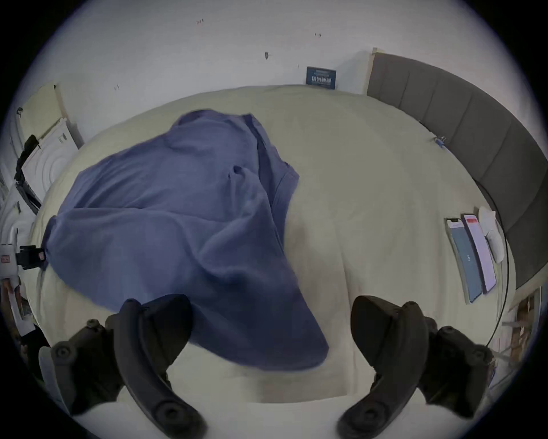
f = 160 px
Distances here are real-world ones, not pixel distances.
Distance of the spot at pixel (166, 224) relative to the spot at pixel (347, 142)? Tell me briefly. The distance is about 32.7 cm.
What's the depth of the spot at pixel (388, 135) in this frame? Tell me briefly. 28.7 cm from the camera.
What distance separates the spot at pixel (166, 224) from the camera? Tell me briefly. About 19.5 cm from the camera.
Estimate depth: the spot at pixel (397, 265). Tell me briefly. I'd estimate 13.5 cm.
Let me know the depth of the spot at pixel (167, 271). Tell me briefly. 16.5 cm from the camera.
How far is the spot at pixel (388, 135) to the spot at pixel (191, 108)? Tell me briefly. Around 60.6 cm.
